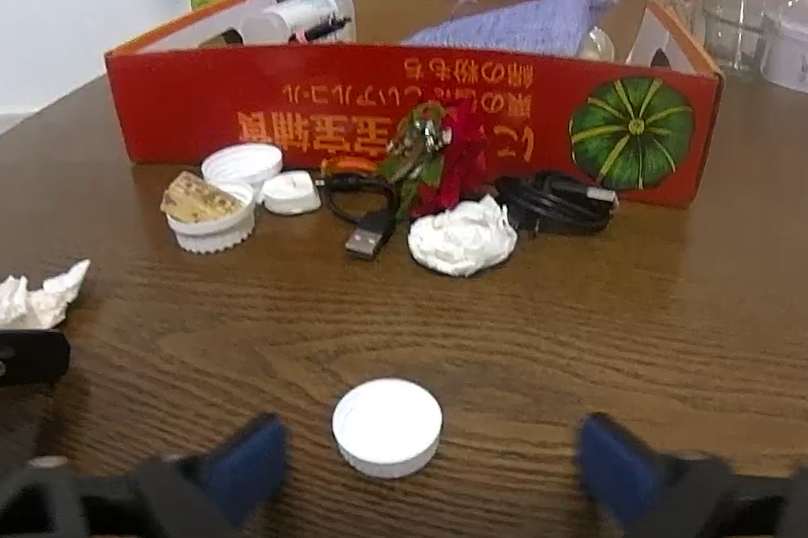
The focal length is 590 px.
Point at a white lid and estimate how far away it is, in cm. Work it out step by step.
Location: (386, 427)
Edges: (332, 428), (440, 428)
Span in the image = 440 - 332 = 108 px
Physical span ≈ 3.0 cm
Depth = focal length * physical span / span in the image = 590 * 3.0 / 108 = 16.4 cm
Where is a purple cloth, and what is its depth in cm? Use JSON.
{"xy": [552, 24], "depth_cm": 27.5}
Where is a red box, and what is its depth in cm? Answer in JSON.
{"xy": [627, 124], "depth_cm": 25.3}
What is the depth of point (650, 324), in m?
0.21
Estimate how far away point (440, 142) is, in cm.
22.6
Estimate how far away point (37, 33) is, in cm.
81.8
